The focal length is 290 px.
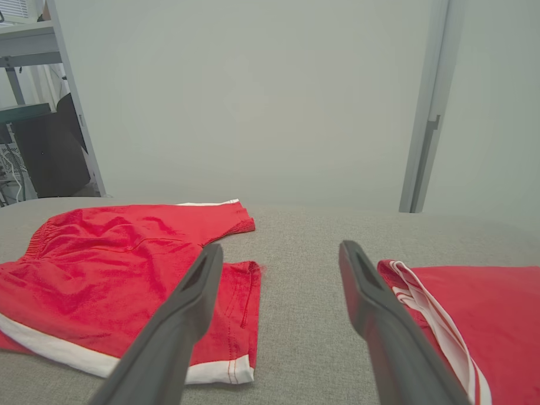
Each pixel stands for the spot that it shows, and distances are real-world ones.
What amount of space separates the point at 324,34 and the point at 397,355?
0.802 meters

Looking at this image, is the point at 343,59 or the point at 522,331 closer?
the point at 522,331

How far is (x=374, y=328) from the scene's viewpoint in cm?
7.4

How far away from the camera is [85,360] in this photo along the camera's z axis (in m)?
0.237

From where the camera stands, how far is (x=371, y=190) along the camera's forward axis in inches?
32.93

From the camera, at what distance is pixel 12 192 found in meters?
1.521

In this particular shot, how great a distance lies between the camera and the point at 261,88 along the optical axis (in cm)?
80.2

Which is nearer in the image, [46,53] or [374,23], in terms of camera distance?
[374,23]

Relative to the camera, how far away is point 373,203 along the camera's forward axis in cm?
84.9

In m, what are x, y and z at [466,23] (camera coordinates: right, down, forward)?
(0.440, -0.402, 0.657)

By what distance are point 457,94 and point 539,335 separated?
654mm

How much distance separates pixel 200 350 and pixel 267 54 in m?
0.735

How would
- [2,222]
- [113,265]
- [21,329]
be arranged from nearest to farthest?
[21,329] < [113,265] < [2,222]

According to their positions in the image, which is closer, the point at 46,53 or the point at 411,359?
the point at 411,359

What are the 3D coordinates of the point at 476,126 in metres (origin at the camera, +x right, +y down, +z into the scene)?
(0.518, -0.190, 0.724)

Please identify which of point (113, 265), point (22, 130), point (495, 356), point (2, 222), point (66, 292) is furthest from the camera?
point (22, 130)

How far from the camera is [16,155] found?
142.3 cm

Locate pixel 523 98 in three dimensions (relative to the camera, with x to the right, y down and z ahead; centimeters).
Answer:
(60.5, -25.1, 68.1)

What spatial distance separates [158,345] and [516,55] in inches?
35.92

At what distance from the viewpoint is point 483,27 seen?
652 mm

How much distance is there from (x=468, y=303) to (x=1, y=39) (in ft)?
4.617

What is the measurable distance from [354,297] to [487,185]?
0.887 meters

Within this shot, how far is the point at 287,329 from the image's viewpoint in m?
0.268
